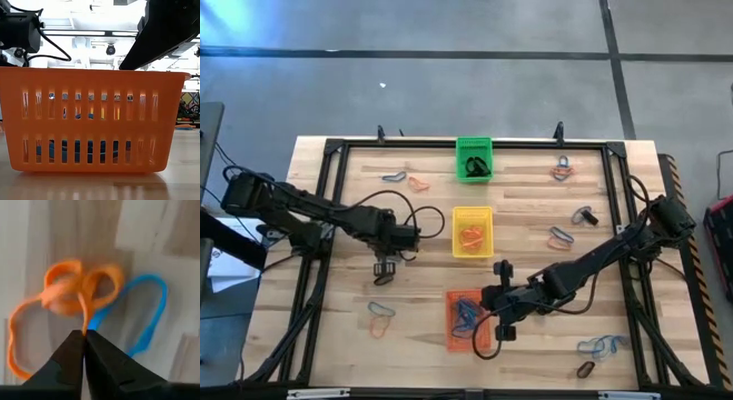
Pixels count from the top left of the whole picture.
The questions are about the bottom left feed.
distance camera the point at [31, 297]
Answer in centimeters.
About 11.9 cm from the camera.
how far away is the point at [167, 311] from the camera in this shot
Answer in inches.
It's about 4.8 in away.
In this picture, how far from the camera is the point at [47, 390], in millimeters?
34 mm.
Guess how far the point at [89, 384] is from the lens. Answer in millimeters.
90 mm, roughly.
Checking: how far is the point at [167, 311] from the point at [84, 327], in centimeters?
I get 4.5 cm.
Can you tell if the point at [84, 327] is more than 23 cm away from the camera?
No
